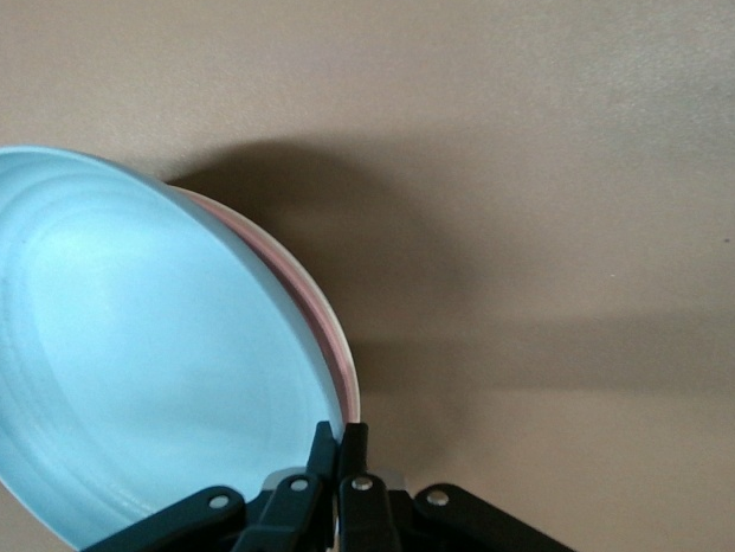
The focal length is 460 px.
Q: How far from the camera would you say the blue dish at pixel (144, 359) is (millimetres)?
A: 196
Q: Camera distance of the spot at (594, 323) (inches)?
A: 7.9
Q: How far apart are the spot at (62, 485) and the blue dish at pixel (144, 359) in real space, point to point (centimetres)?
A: 7.9
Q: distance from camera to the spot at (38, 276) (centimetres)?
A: 19.1
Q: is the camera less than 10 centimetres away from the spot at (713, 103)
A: No.
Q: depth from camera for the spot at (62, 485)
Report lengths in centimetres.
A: 21.2
